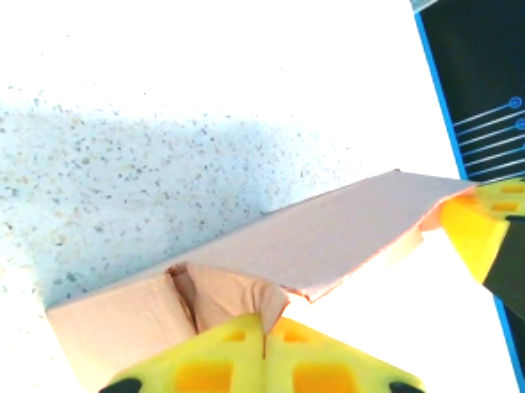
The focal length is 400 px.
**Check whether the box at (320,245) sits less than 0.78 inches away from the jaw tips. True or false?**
False

